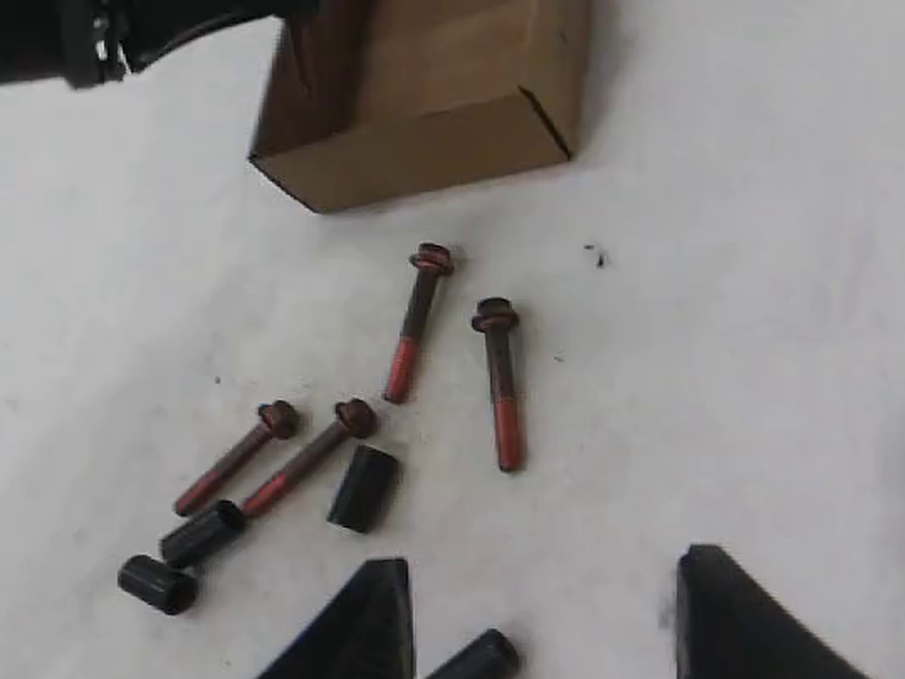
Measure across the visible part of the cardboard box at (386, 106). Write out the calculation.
Physical size ≈ 15.5 cm
Edges: (264, 106), (580, 106)
Size in pixels = 580 - 264 = 316 px
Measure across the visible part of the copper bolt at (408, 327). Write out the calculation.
Physical size ≈ 7.3 cm
Edges: (384, 396), (438, 246)
Size in pixels = √((438 - 384)² + (396 - 246)²) = 159 px
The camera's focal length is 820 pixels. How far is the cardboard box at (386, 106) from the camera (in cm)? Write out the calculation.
Depth = focal length × physical size / size in pixels = 820 × 15.5 / 316 = 40.2 cm
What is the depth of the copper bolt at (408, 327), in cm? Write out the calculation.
Depth = focal length × physical size / size in pixels = 820 × 7.3 / 159 = 37.6 cm
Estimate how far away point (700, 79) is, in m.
0.362
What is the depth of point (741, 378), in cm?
30.5
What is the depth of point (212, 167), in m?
0.491
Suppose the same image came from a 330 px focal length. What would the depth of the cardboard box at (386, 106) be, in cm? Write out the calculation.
Depth = focal length × physical size / size in pixels = 330 × 15.5 / 316 = 16.2 cm
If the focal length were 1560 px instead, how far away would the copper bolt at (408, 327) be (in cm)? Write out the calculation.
Depth = focal length × physical size / size in pixels = 1560 × 7.3 / 159 = 71.6 cm
